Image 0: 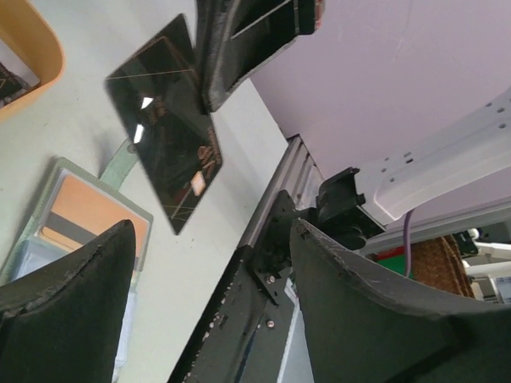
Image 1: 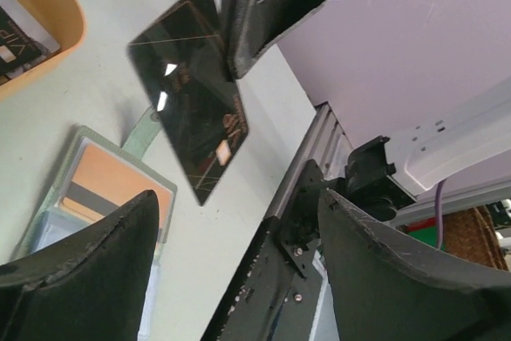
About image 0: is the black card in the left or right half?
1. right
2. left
2
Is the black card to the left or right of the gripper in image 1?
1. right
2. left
2
